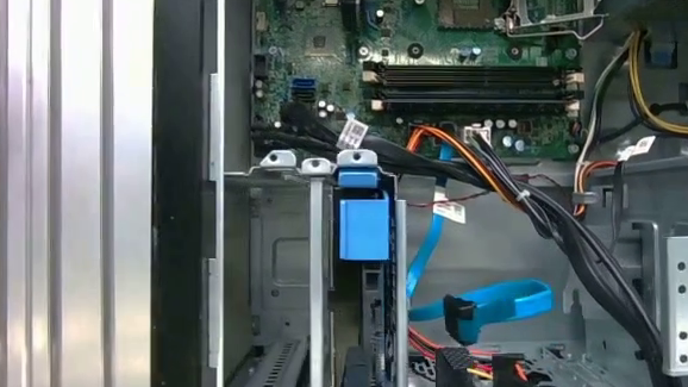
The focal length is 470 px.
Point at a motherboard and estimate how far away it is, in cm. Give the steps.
Position in the image: (383, 4)
Endpoints: (255, 29), (556, 29)
Apparent span = 556 - 255 = 301 px
Physical span ~ 22.1 cm
Depth = focal length * physical span / apparent span = 470 * 22.1 / 301 = 34.5 cm
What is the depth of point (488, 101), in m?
0.32
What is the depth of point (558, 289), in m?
0.37
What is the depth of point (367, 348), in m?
0.21
